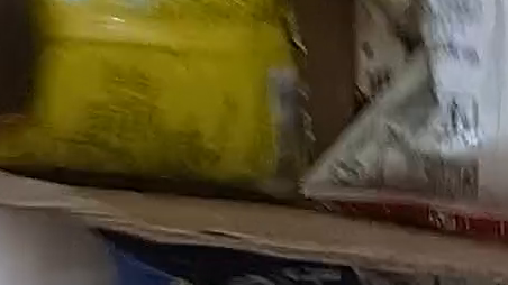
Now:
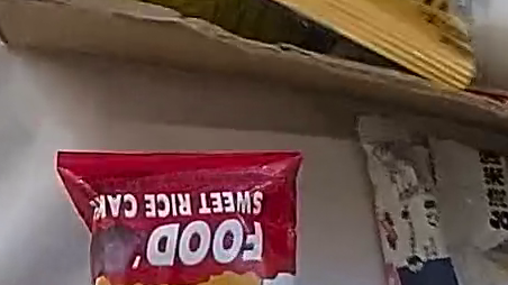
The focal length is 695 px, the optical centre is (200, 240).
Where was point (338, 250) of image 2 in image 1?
out of view
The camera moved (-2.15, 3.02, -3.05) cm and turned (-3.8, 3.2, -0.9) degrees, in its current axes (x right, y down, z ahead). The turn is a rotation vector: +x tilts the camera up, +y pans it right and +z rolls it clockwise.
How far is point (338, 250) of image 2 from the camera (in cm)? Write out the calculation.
In image 1: out of view, so can't triangulate
Depth ≈ 21.9 cm
